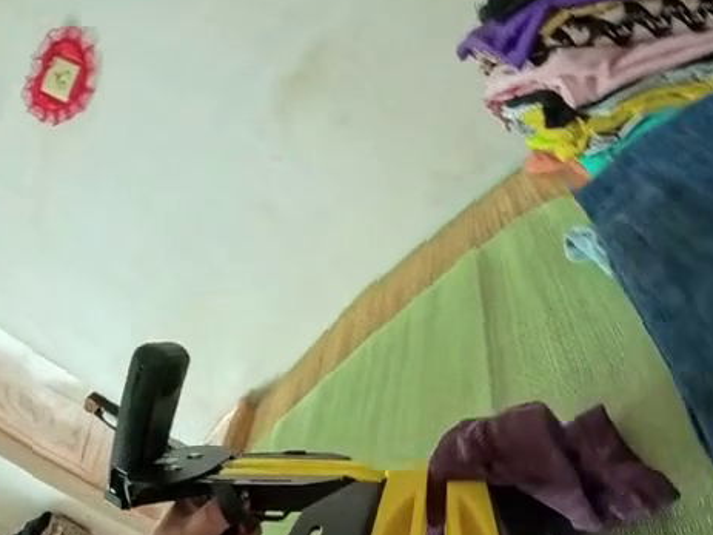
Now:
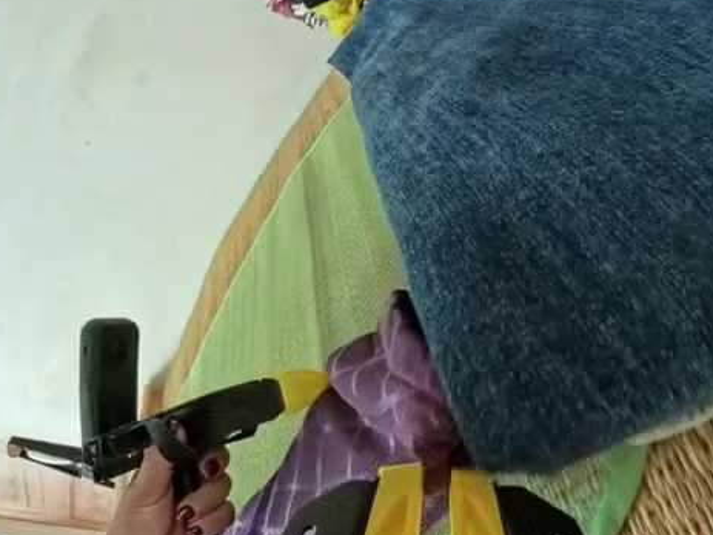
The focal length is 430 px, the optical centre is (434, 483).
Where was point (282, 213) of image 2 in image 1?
[448, 291]
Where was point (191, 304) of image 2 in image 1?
[315, 338]
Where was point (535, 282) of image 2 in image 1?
out of view
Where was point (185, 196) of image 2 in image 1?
[346, 240]
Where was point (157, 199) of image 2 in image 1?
[320, 234]
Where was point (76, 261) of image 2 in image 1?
[224, 259]
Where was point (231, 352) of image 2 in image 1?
[365, 398]
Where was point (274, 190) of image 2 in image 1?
[439, 266]
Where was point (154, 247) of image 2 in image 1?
[301, 275]
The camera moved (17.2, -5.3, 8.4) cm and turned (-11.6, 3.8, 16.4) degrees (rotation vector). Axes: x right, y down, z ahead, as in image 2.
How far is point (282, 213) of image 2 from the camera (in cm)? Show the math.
In image 1: (448, 291)
Lens distortion: too large to triangulate
Estimated depth ≈ 94.6 cm
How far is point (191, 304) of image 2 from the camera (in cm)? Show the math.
In image 1: (315, 338)
Lens distortion: too large to triangulate
Estimated depth ≈ 169.4 cm
